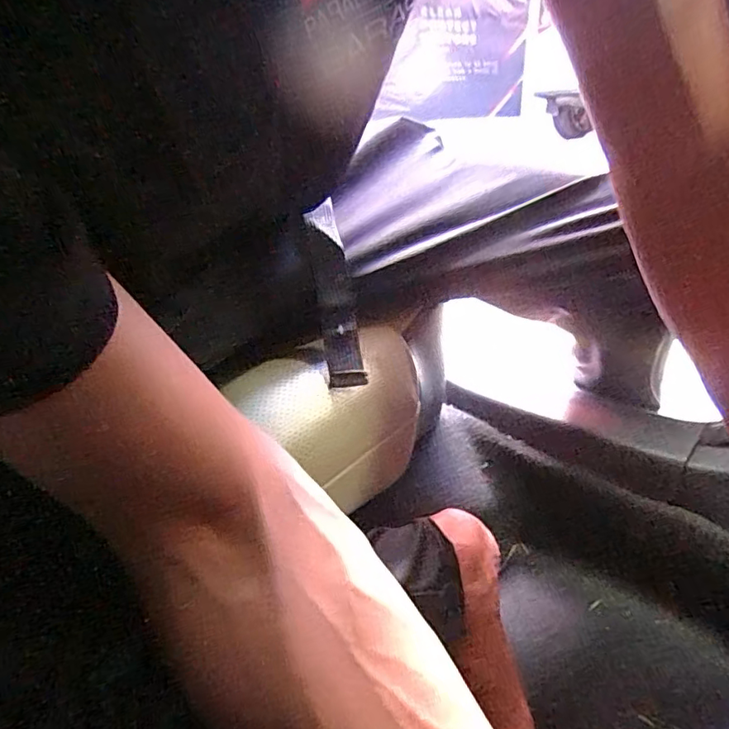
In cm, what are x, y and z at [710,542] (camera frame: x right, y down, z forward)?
(31.1, 16.0, 48.6)

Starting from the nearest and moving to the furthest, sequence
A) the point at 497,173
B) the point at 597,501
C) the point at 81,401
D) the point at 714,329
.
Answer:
the point at 81,401 < the point at 714,329 < the point at 497,173 < the point at 597,501

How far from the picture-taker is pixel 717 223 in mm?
286

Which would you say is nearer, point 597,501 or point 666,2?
point 666,2

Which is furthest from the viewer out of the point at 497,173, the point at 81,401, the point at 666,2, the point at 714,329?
the point at 497,173

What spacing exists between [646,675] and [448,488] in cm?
23.6

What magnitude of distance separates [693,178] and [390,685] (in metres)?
0.280

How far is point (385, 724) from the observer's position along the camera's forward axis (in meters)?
0.193

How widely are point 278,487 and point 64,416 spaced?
0.083 m

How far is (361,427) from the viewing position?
0.375 meters

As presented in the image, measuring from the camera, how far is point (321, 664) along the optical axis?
19.5cm

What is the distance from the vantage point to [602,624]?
530mm

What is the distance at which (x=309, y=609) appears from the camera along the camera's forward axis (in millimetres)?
202

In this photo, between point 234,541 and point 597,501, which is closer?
point 234,541

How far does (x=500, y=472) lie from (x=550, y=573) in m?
0.114

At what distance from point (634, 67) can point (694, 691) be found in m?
0.496

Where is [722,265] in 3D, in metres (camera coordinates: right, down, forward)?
(0.196, -0.054, 0.297)

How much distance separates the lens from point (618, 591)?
21.42 inches

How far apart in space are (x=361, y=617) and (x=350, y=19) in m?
0.248

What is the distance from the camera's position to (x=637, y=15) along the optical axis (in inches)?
9.62

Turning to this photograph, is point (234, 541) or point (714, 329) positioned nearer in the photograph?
point (234, 541)

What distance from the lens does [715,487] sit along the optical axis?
475 mm

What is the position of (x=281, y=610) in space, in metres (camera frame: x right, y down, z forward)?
(-0.030, 0.090, 0.198)
